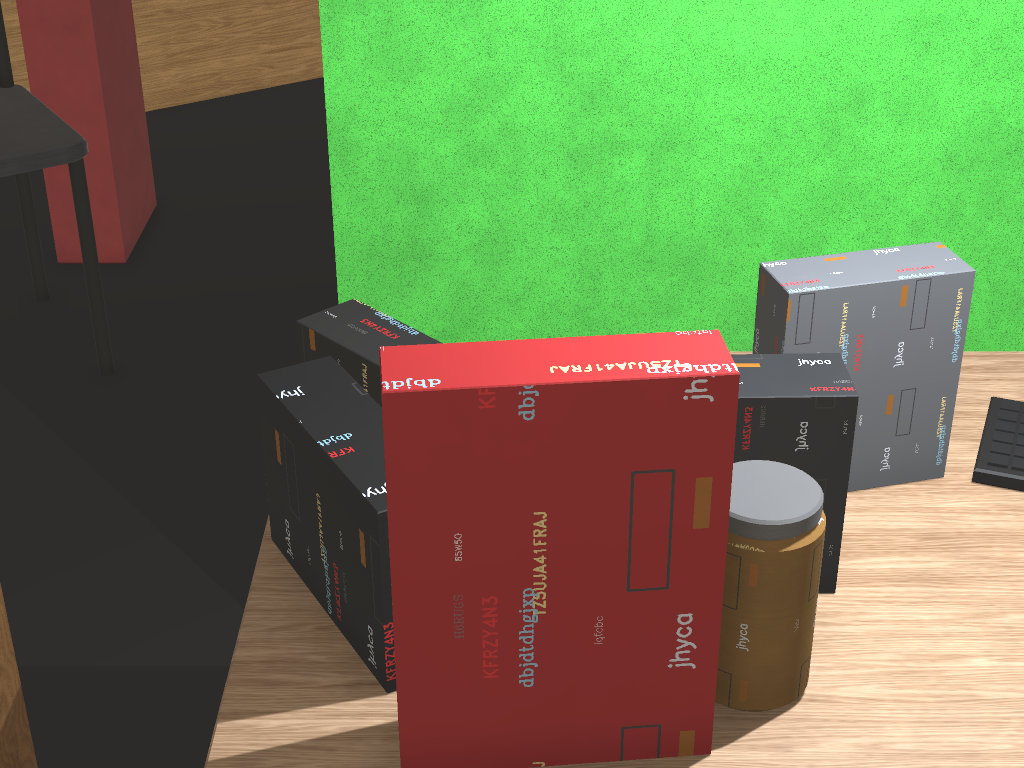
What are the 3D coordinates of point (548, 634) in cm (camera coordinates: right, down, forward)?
(2.2, 15.1, 93.7)

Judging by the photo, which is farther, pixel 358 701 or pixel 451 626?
pixel 358 701

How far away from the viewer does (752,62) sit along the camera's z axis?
1654 mm

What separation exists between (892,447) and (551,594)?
1.449 ft

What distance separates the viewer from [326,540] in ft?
3.56

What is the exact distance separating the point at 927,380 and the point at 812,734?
343 millimetres

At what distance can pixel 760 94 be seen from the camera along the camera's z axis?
167.1 centimetres

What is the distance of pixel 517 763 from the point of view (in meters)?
0.98

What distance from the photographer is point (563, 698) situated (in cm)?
96.2

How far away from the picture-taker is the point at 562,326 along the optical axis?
71.21 inches

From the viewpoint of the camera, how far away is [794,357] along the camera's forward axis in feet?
3.65

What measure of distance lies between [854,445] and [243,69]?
11.243 ft

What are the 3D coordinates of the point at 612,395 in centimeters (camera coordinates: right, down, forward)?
(5.6, 0.6, 86.0)

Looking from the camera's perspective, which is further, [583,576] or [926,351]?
[926,351]

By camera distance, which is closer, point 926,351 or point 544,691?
point 544,691

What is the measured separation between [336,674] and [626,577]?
253 millimetres

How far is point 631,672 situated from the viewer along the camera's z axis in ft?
3.14
